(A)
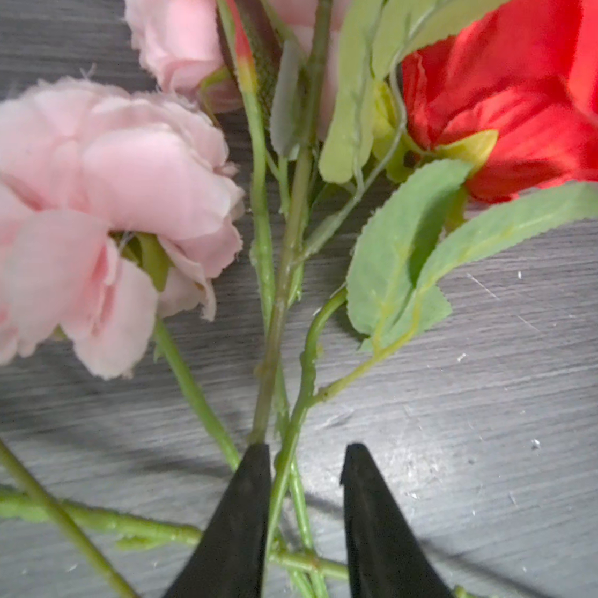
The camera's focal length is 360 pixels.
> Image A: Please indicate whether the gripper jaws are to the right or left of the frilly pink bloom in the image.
Right.
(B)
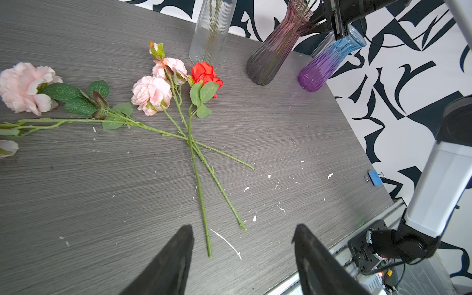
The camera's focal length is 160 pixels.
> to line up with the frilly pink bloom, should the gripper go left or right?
Left.
